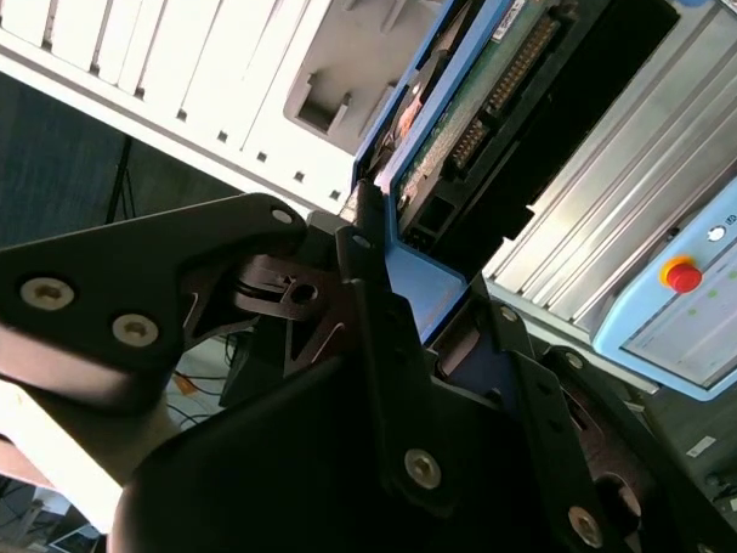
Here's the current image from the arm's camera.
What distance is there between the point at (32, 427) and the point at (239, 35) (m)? The vector from the point at (32, 427) to the point at (239, 35) has a length of 0.408m.
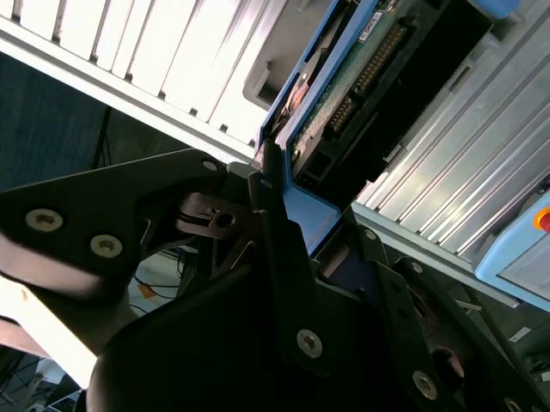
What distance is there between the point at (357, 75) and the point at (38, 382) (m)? The vector from the point at (357, 75) to the point at (38, 382) has a length of 2.380m.
